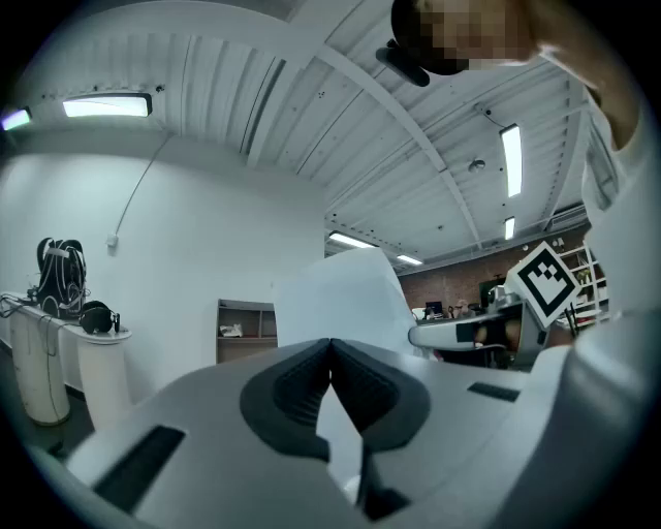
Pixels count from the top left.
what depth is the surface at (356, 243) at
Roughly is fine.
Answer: The depth is 2.79 m.
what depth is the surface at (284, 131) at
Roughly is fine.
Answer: The depth is 1.27 m.
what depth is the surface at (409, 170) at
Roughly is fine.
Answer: The depth is 1.70 m.
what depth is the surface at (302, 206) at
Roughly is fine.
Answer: The depth is 1.72 m.
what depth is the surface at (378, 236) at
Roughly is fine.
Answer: The depth is 3.48 m.
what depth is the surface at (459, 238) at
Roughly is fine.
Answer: The depth is 3.32 m.
